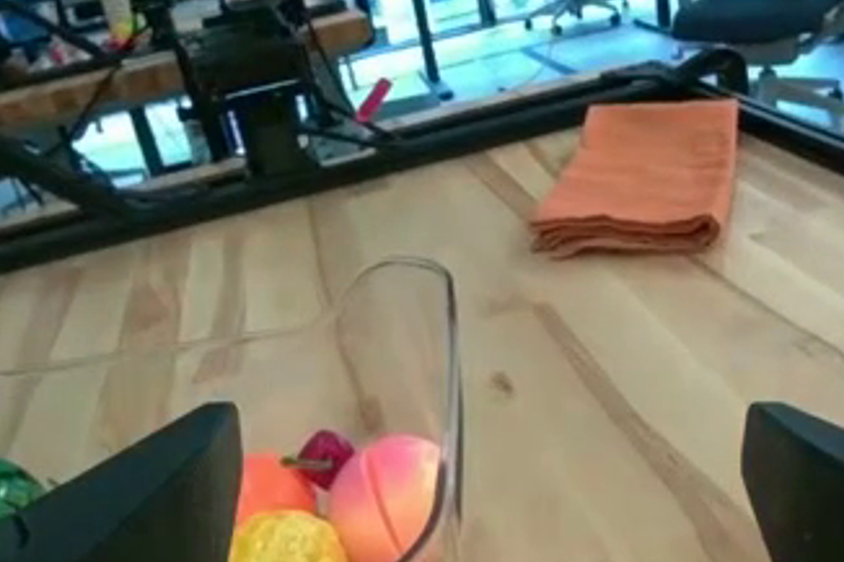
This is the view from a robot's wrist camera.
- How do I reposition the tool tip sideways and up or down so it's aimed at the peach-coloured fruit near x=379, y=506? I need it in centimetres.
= left 3.1, down 11.4
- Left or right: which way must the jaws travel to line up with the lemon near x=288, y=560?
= left
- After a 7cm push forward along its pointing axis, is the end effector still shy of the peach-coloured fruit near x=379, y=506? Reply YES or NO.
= YES
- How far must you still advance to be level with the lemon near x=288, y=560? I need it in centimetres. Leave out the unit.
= 12.6
